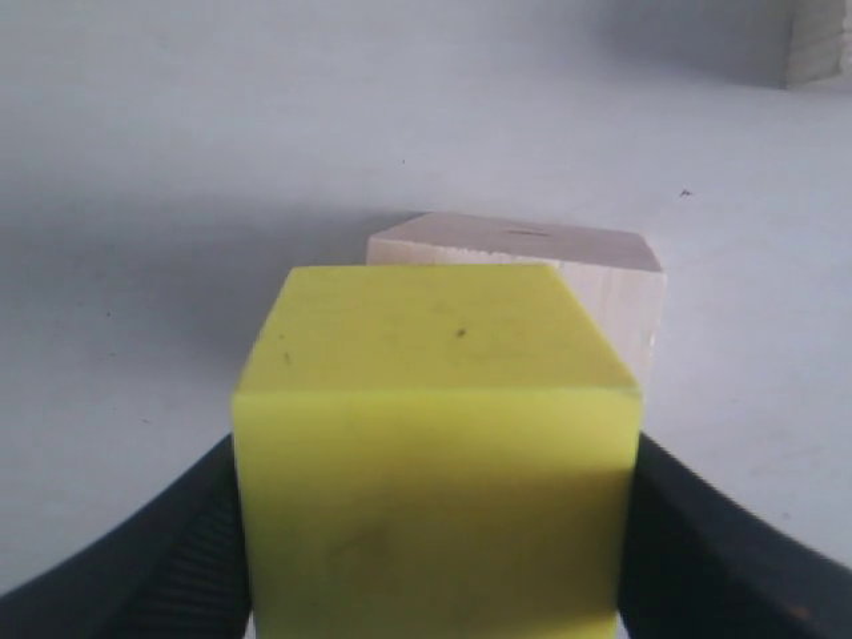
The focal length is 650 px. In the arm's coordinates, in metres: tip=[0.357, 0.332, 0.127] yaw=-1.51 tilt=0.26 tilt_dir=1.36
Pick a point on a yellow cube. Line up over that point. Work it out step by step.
Yellow cube: pixel (434, 453)
Going straight down, the gripper lands at: (431, 477)
Gap right in the picture: about 0.005 m
Gap up in the picture: about 0.021 m
Picture right, in the arm's axes = (cos(yaw), sin(yaw)) = (cos(-1.51), sin(-1.51)) = (0.061, -0.998)
Picture up, in the arm's axes = (-sin(yaw), cos(yaw)) = (0.998, 0.061)
Move = gap right * picture right + gap up * picture up = 0.005 * (0.061, -0.998) + 0.021 * (0.998, 0.061) = (0.021, -0.004) m
Goal = tip + move = (0.357, 0.332) + (0.021, -0.004) = (0.378, 0.328) m
Distance to move = sqrt(0.021^2 + (-0.004)^2) = 0.021 m
Lined up before the move (within 0.02 m)? 0.021 >= 0.02, so no
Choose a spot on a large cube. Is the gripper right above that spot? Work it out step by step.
Large cube: pixel (587, 266)
Going straight down, the gripper lands at: (431, 477)
Gap right in the picture: about 0.025 m
Gap up in the picture: about 0.026 m
Picture right, in the arm's axes = (cos(yaw), sin(yaw)) = (cos(-1.51), sin(-1.51)) = (0.061, -0.998)
Picture up, in the arm's axes = (-sin(yaw), cos(yaw)) = (0.998, 0.061)
Move = gap right * picture right + gap up * picture up = 0.025 * (0.061, -0.998) + 0.026 * (0.998, 0.061) = (0.027, -0.023) m
Goal = tip + move = (0.357, 0.332) + (0.027, -0.023) = (0.384, 0.309) m
Distance to move = sqrt(0.027^2 + (-0.023)^2) = 0.035 m
Lined up (within 0.02 m)? 0.035 >= 0.02, so no
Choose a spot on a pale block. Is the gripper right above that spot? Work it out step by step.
Pale block: pixel (820, 48)
Going straight down, the gripper lands at: (431, 477)
Gap right in the picture: about 0.084 m
Gap up in the picture: about 0.083 m
Picture right, in the arm's axes = (cos(yaw), sin(yaw)) = (cos(-1.51), sin(-1.51)) = (0.061, -0.998)
Picture up, in the arm's axes = (-sin(yaw), cos(yaw)) = (0.998, 0.061)
Move = gap right * picture right + gap up * picture up = 0.084 * (0.061, -0.998) + 0.083 * (0.998, 0.061) = (0.088, -0.079) m
Goal = tip + move = (0.357, 0.332) + (0.088, -0.079) = (0.445, 0.253) m
Distance to move = sqrt(0.088^2 + (-0.079)^2) = 0.118 m
Lined up (within 0.02 m)? 0.118 >= 0.02, so no
